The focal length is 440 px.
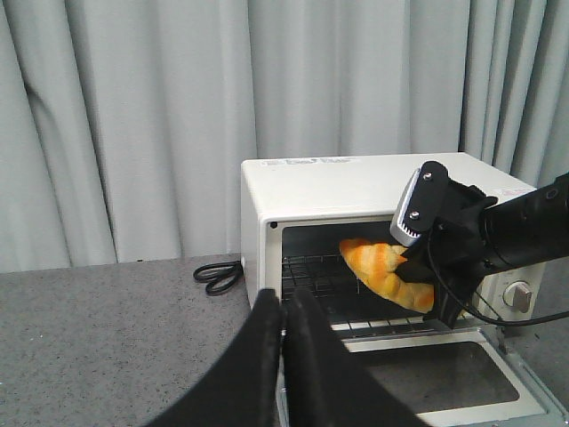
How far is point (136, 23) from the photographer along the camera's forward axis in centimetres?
61.9

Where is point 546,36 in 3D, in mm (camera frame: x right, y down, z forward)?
(459, -279, 777)

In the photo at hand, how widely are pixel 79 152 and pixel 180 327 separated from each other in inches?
11.89

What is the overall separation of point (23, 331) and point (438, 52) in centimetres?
76.3

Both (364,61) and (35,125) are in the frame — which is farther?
(364,61)

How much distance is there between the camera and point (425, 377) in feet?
1.595

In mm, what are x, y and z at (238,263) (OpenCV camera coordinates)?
(-76, 112, 722)

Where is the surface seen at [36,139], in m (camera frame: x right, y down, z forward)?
(-0.368, -0.084, 0.653)

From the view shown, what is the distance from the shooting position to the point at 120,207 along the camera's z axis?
71.1cm

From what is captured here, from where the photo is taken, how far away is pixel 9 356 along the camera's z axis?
542 millimetres

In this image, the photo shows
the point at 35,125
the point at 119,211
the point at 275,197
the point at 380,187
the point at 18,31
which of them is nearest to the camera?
the point at 275,197

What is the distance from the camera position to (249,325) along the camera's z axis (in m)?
0.090

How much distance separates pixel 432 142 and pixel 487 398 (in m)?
0.480

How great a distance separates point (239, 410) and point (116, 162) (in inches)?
26.54

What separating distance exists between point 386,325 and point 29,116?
57.4 cm

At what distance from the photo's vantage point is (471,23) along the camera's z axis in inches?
29.10

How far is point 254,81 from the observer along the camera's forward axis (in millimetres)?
703

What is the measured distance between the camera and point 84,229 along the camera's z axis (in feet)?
2.344

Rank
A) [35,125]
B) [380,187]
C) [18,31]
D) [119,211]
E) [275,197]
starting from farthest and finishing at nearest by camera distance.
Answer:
[119,211]
[35,125]
[18,31]
[380,187]
[275,197]

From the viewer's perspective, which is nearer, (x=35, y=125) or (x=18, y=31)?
(x=18, y=31)

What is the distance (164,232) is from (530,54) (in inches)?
27.68

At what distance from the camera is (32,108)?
64.6cm
